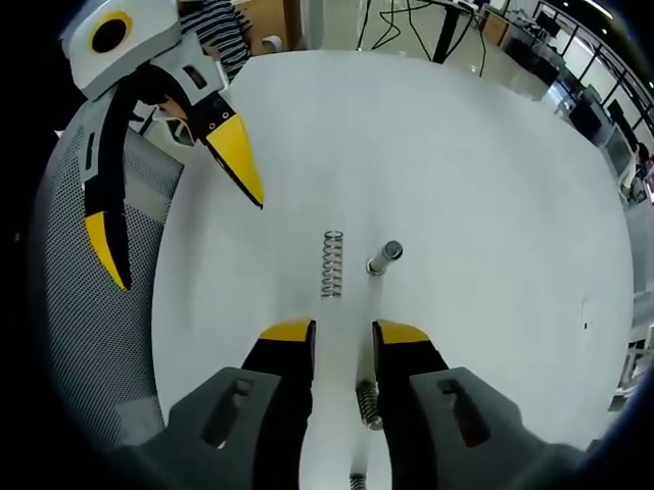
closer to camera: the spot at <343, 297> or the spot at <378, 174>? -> The spot at <343, 297>.
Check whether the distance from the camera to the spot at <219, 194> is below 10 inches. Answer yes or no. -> Yes.
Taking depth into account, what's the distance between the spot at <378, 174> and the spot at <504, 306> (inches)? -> Approx. 7.6 inches.
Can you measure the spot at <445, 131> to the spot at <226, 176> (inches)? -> Approx. 10.8 inches.
